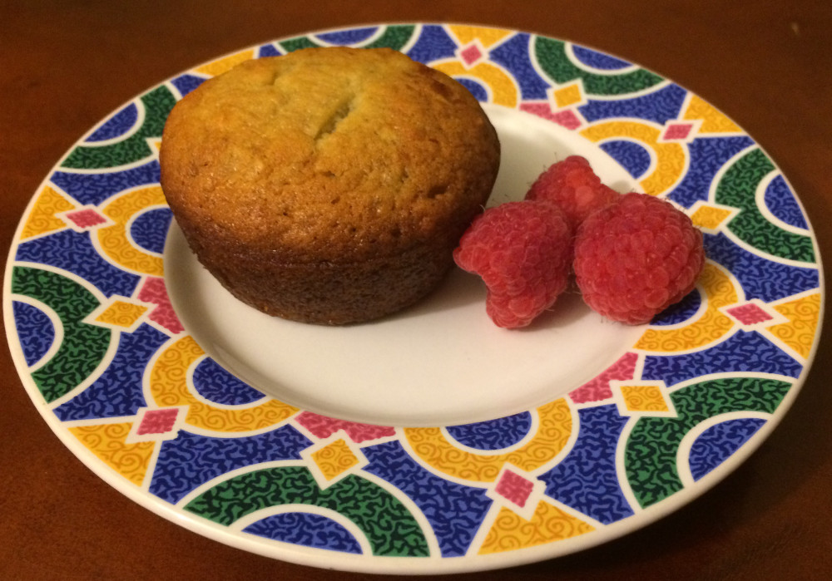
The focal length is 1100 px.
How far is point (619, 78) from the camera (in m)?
0.293
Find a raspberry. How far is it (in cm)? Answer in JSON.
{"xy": [637, 258], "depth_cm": 22.3}
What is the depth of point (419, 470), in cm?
20.8
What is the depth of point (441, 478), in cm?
20.6
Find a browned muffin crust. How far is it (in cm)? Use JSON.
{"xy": [328, 179], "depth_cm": 22.4}
